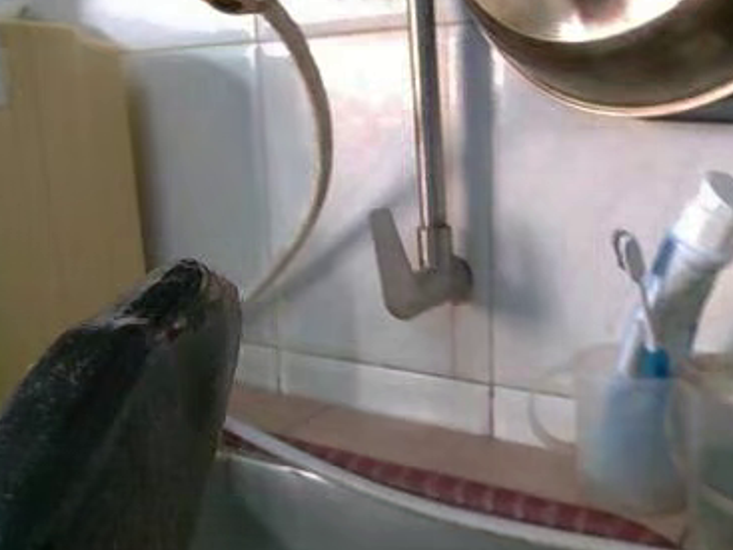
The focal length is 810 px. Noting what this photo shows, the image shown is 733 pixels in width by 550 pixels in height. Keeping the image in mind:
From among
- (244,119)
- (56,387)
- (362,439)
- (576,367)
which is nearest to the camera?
(56,387)

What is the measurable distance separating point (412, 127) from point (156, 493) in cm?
49.2

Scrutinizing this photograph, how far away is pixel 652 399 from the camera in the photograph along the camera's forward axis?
42.0 centimetres

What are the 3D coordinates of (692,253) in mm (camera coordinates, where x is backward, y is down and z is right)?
(-375, -11, 157)

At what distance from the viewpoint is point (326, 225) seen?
611 mm

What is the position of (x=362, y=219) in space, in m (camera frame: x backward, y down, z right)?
(-0.590, -0.042, -0.002)

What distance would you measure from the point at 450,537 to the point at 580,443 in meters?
0.096

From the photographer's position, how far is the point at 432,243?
0.517m

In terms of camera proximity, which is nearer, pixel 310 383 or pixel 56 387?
pixel 56 387

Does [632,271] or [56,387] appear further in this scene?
[632,271]

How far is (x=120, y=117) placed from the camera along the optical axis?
0.669m

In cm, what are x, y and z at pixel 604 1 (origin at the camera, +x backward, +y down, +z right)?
(-38.4, -13.5, 11.7)

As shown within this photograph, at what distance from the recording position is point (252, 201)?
64.9 cm

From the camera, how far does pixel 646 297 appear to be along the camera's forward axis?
390 millimetres

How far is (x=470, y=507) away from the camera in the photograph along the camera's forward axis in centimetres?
47.7

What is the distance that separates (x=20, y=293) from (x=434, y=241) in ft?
0.992

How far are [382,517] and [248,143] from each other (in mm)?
306

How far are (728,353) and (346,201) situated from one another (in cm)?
28.9

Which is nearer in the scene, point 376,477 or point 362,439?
point 376,477

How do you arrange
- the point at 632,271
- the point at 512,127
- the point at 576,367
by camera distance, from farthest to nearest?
1. the point at 512,127
2. the point at 576,367
3. the point at 632,271

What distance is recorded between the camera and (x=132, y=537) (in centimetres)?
7.2

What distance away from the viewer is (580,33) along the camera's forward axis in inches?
15.65

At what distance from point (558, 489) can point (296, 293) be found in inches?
10.26
